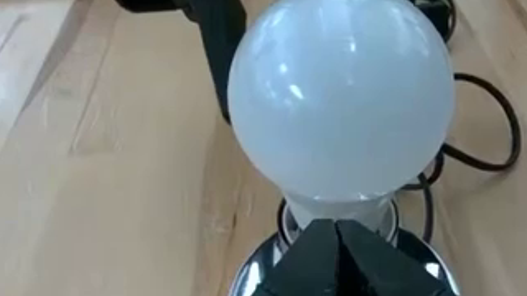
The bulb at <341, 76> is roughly 5.5 cm across.
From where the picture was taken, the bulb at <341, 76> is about 12.4 cm away.
